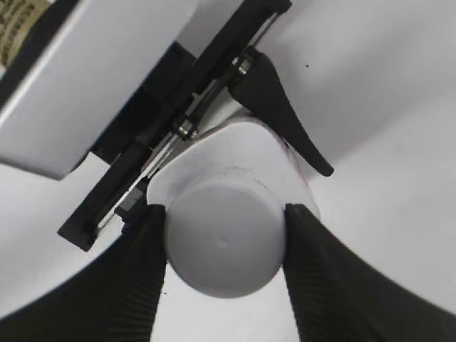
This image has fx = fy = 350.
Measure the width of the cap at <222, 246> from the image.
0.035 metres

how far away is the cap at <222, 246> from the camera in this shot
0.104 metres

